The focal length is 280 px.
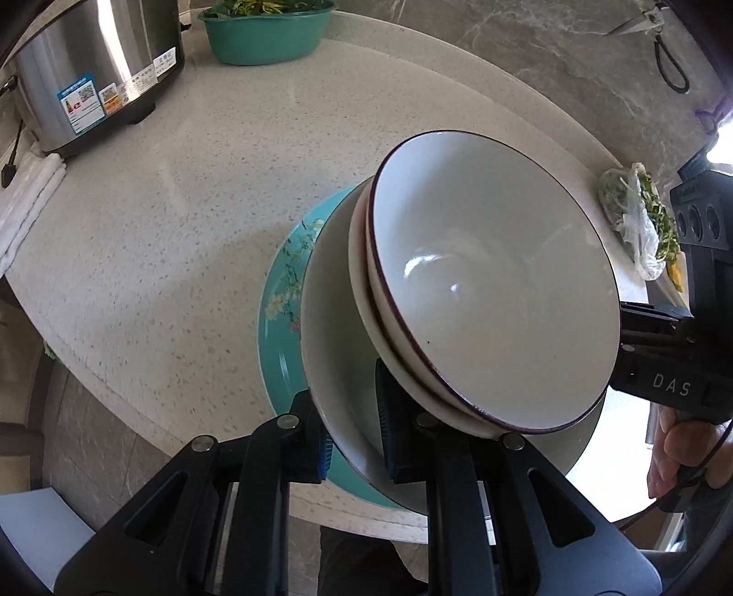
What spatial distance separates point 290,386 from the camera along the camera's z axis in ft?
0.387

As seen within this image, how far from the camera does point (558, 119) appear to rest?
0.322 metres

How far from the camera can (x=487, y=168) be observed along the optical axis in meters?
0.106

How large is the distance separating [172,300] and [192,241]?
1.80 inches

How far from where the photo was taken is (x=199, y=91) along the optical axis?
0.243 meters

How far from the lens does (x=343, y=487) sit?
0.105m

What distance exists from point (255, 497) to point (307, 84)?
1.234 ft

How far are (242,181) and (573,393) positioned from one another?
0.814ft

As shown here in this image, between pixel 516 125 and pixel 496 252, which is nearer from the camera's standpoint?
pixel 496 252

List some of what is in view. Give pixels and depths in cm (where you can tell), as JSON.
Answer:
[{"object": "red-rimmed bowl", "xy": [495, 284], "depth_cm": 11.1}, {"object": "steel cooker", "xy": [92, 68]}]

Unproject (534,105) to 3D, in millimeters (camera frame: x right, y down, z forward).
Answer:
(294, -314, 323)

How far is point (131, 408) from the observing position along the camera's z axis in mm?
131

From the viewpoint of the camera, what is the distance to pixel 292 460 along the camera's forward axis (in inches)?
2.66

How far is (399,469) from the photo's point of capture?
63 mm

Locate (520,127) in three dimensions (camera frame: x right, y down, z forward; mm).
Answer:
(260, -268, 341)

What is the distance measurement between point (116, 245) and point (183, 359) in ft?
0.385

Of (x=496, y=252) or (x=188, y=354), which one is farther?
(x=188, y=354)
